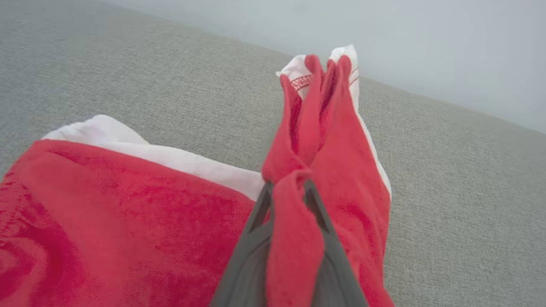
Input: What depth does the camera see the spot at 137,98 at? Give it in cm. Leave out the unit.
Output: 23.6
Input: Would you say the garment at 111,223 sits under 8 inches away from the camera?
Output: yes
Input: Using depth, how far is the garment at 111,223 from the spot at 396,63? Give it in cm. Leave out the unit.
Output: 43.4
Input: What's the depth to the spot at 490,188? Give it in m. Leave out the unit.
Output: 0.231
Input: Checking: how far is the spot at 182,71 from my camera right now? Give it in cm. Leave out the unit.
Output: 26.9
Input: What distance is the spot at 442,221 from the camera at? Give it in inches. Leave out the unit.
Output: 7.9
